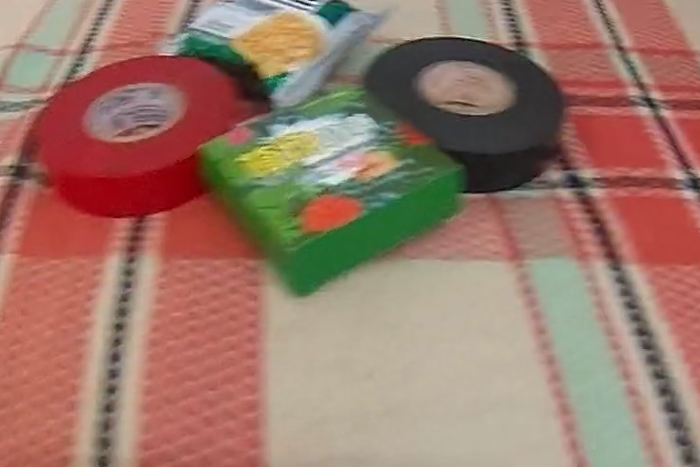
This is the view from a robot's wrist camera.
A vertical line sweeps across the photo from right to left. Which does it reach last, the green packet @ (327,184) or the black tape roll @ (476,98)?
the green packet
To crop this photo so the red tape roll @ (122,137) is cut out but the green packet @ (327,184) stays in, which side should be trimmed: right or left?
left
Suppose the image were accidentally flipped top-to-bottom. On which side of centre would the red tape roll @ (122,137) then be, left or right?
left
